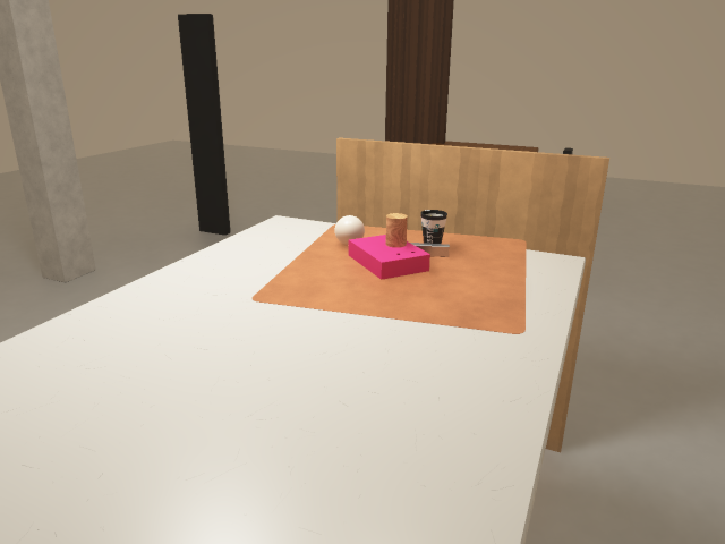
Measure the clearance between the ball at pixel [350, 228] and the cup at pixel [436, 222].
10.7 centimeters
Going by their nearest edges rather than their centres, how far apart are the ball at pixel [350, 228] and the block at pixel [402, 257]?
2.5 centimeters
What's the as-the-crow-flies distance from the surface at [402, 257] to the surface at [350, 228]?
15.5 centimeters
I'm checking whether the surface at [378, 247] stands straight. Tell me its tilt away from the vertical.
90 deg
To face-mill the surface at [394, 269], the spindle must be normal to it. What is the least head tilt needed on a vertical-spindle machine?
90 deg
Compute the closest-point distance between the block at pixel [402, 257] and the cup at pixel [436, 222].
4.8 centimeters
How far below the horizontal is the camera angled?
21 deg
